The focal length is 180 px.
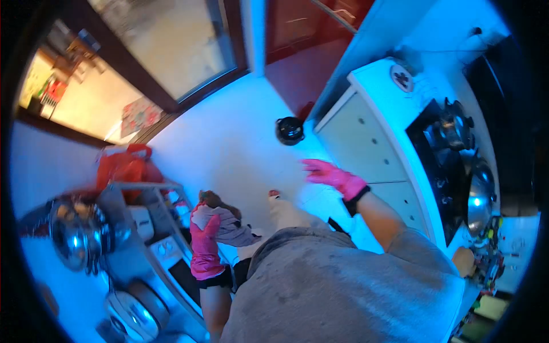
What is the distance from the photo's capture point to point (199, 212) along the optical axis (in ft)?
1.21

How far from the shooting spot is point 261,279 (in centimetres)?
23.7

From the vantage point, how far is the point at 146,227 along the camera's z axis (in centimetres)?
70.7

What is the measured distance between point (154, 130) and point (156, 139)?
10.1 centimetres

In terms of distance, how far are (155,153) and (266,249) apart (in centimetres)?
127.2

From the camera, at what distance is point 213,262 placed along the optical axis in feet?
1.18

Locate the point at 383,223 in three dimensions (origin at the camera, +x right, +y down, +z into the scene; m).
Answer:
(0.254, 0.136, 0.352)

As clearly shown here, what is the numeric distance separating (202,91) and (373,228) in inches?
72.69

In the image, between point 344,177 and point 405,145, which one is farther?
point 405,145

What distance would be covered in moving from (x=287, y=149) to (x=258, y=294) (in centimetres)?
113.4

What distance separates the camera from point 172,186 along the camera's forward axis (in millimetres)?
1114

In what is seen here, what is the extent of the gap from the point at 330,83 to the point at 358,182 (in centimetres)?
55.7

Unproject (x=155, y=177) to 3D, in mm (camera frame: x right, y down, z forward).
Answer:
(-886, 76, 1034)

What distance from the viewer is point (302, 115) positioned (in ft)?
3.95

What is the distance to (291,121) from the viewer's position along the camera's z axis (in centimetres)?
122.3

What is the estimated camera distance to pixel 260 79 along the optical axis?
1293 millimetres

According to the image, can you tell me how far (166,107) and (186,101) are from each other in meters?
0.24

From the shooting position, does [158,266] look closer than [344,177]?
No

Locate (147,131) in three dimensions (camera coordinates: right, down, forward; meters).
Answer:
(-1.169, -0.317, 1.224)

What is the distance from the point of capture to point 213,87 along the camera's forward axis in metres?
1.61

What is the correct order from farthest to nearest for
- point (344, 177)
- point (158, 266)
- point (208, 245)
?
1. point (158, 266)
2. point (344, 177)
3. point (208, 245)

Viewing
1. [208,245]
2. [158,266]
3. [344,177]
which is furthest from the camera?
[158,266]

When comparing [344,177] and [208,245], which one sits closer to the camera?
[208,245]
